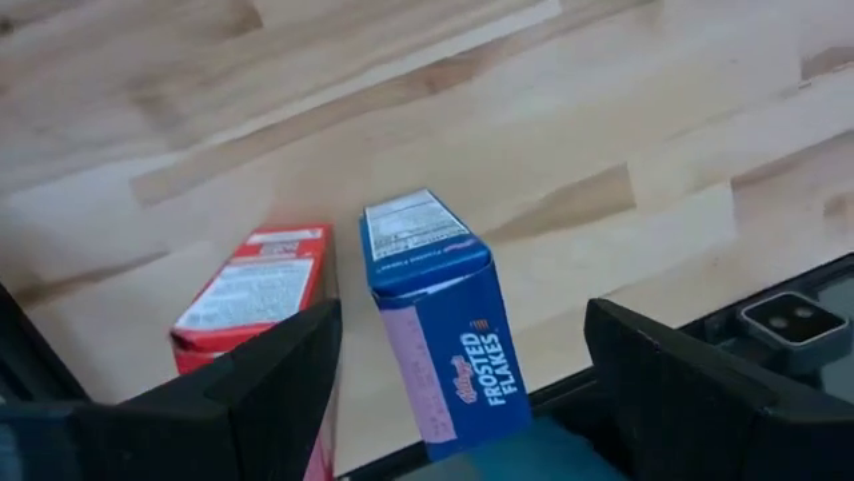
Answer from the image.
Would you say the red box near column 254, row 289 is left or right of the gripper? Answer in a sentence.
It's left for the red box near column 254, row 289.
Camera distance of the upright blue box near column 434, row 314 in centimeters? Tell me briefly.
Looks like 13.7 centimeters.
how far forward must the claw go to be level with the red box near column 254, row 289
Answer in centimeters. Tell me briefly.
Around 4.8 centimeters forward.
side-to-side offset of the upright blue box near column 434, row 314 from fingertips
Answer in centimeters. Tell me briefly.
Just about 0.9 centimeters left.
